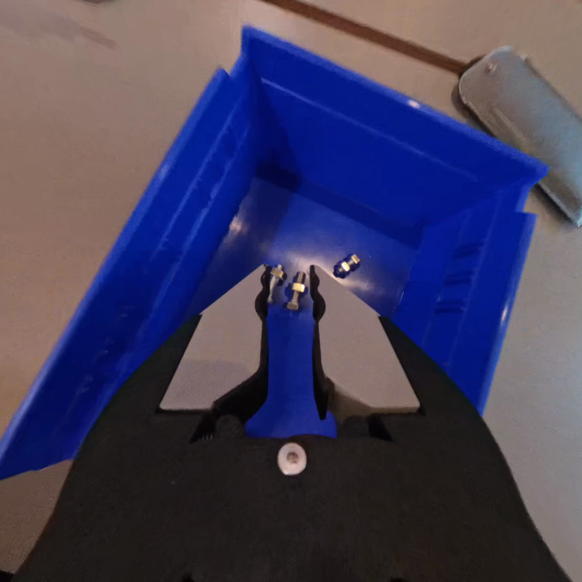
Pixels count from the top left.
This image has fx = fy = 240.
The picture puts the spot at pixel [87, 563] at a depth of 37 mm.
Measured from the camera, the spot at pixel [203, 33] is 264 mm away.
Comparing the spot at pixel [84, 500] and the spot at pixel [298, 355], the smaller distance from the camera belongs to the spot at pixel [84, 500].
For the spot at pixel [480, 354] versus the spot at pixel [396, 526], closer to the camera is the spot at pixel [396, 526].
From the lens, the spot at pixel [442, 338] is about 174 mm away.
